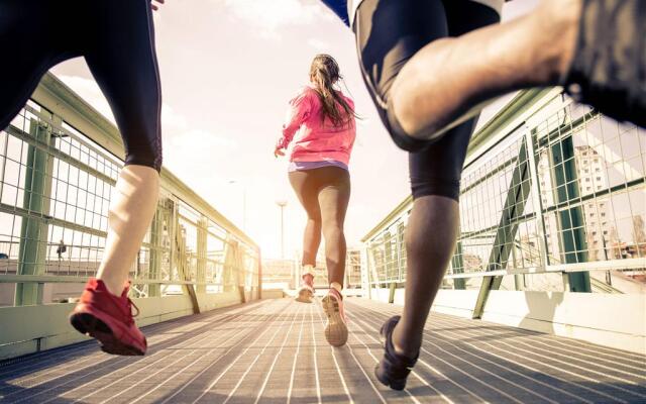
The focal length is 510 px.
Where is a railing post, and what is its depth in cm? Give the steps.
Pixel: (35, 223)
Opposite edges: (29, 304), (41, 124)
Apparent size = √((41 − 29)² + (304 − 124)²) = 180 px
Actual size ≈ 90.0 cm
Depth = focal length × actual size / apparent size = 510 × 90.0 / 180 = 255.0 cm
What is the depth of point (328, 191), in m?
2.695
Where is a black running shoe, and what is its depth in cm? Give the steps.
Pixel: (393, 360)
Opposite edges: (389, 318), (396, 389)
Apparent size = √((396 − 389)² + (389 − 318)²) = 71 px
Actual size ≈ 21.3 cm
Depth = focal length × actual size / apparent size = 510 × 21.3 / 71 = 153.0 cm
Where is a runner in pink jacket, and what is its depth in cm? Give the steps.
Pixel: (322, 180)
Opposite edges: (318, 55), (330, 343)
Apparent size = √((330 − 318)² + (343 − 55)²) = 288 px
Actual size ≈ 158.2 cm
Depth = focal length × actual size / apparent size = 510 × 158.2 / 288 = 280.1 cm
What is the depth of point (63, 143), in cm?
273.8
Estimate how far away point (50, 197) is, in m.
2.629
